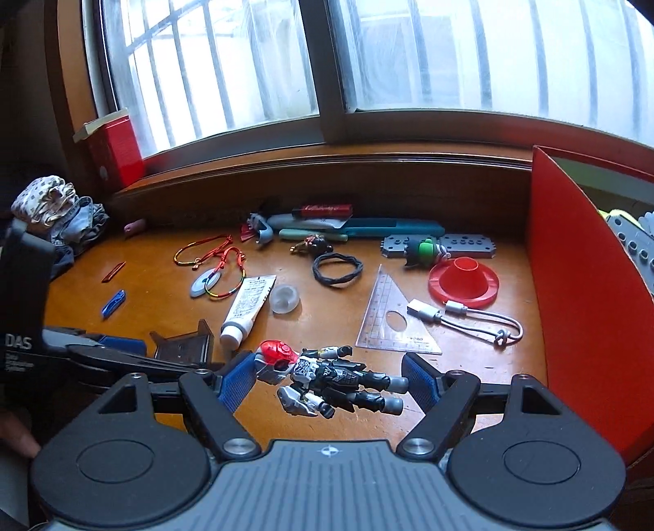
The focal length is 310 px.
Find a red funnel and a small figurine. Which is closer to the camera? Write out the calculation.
Red funnel: pixel (464, 281), depth ≈ 26.1 cm
Small figurine: pixel (325, 382), depth ≈ 12.1 cm
Comparison: 12.1 < 26.1
Closer: small figurine
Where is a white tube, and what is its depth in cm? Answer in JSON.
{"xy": [253, 293], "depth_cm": 31.2}
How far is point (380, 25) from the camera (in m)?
0.417
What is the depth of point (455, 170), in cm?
32.6
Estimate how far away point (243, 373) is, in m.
0.112
